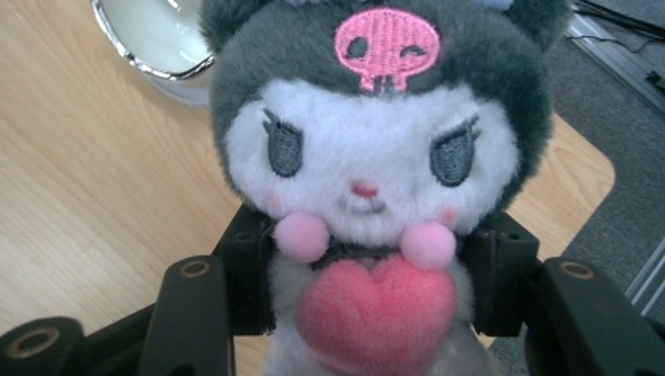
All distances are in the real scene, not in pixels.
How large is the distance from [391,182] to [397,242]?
0.046 ft

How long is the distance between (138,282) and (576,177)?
43.5cm

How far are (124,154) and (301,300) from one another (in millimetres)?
316

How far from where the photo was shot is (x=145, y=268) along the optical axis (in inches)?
12.31

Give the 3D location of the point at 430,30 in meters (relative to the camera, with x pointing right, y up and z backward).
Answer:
(0.018, 0.029, -0.063)

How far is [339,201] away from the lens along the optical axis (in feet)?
0.24

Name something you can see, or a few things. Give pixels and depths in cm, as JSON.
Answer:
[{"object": "plush toy", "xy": [369, 174], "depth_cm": 6.9}]

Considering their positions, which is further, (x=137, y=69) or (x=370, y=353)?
(x=137, y=69)

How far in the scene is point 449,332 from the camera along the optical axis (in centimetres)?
7.2

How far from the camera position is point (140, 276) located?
0.31m

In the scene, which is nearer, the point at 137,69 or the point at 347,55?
the point at 347,55

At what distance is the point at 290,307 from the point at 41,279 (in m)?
0.35

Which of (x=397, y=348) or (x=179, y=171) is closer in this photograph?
(x=397, y=348)

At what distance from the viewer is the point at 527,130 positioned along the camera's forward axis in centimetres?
6.9

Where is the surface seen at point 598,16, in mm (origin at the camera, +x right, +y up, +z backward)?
(793, 510, -1008)

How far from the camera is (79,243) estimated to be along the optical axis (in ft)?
1.02

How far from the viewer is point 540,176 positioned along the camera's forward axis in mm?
338

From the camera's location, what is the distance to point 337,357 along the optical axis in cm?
6.8
